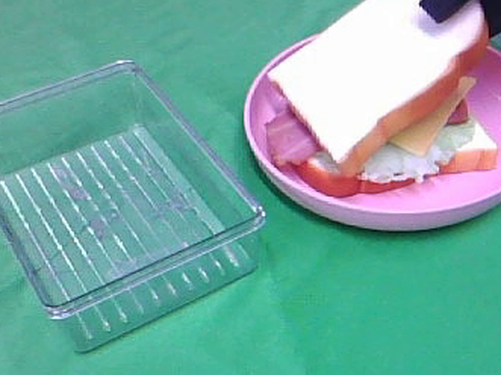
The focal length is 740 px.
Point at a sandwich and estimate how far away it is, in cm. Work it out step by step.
Pixel: (373, 117)
Edges: (279, 94), (470, 71)
Span in pixels = √((470 - 279)² + (94 - 71)²) = 192 px
Actual span ≈ 12.4 cm
Depth = focal length · actual span / span in pixels = 740 · 12.4 / 192 = 47.8 cm
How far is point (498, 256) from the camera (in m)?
0.47
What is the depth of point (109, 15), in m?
0.66
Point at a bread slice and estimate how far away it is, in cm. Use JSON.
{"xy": [373, 74], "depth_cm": 47.1}
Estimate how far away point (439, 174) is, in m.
0.51
